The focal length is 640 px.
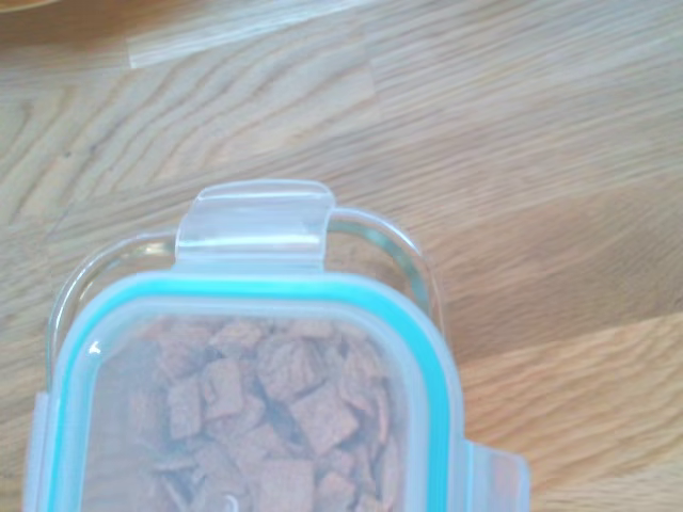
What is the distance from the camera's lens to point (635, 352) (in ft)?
0.80

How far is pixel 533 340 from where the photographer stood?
0.25m

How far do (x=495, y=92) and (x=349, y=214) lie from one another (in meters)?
0.08

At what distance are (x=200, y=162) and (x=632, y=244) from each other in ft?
0.58

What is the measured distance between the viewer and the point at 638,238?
0.815 ft

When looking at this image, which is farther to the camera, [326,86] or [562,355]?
[326,86]

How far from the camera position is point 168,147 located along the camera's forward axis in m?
0.27

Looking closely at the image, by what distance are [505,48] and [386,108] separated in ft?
0.18

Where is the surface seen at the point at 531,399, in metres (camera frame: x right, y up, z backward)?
(0.069, -0.053, -0.244)

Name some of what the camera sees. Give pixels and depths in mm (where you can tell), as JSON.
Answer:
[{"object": "lid", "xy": [256, 394]}, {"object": "food container", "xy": [372, 229], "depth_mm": 259}]

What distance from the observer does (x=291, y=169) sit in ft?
0.87

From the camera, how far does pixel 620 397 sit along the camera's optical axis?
9.48 inches

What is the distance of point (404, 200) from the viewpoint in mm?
260

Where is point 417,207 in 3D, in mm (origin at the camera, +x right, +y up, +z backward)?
(27, 21, -259)

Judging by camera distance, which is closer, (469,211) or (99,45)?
(469,211)

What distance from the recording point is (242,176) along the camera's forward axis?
26.8cm

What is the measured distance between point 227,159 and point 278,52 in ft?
0.17
